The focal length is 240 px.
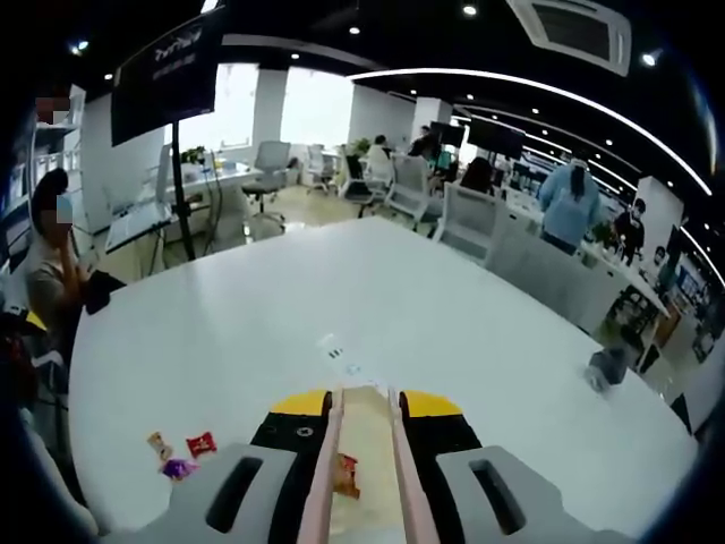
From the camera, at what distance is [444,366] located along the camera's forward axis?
0.40m

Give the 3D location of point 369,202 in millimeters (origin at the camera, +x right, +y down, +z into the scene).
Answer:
(37, -764, 2275)

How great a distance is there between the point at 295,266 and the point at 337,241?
19.7 centimetres

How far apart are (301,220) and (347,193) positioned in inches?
36.47

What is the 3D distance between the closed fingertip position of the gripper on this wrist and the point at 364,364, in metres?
0.27

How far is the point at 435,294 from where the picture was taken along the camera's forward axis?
0.58 m

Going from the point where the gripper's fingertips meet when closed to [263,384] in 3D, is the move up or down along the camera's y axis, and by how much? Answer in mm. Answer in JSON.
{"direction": "down", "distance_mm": 105}

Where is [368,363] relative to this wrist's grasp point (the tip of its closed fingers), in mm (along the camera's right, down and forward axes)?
(-7, 85, 259)

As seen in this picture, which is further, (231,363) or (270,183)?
(270,183)

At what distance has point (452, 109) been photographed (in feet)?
16.52

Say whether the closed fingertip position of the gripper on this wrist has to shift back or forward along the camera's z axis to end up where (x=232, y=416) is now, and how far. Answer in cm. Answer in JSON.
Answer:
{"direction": "forward", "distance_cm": 13.4}

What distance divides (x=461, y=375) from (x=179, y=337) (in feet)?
1.75

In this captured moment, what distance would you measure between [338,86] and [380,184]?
349.6 cm

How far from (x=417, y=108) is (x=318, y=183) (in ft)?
12.14

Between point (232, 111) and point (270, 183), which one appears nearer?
point (270, 183)

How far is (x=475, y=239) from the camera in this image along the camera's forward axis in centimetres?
153.9

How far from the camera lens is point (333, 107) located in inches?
171.78

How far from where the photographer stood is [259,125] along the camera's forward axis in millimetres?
3656

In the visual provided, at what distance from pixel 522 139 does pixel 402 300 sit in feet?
8.05

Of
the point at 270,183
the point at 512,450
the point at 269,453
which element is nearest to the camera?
the point at 269,453

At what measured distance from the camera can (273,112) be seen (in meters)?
3.68

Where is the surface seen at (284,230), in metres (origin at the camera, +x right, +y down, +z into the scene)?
(-0.915, -0.556, 2.557)

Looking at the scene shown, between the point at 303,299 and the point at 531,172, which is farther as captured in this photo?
the point at 531,172

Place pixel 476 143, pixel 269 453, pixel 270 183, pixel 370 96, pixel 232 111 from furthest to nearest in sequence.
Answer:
pixel 370 96, pixel 232 111, pixel 270 183, pixel 476 143, pixel 269 453

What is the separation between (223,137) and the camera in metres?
3.33

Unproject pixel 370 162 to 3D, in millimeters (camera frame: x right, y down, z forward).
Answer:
(71, -1691, 3165)

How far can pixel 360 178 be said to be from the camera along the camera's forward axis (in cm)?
228.3
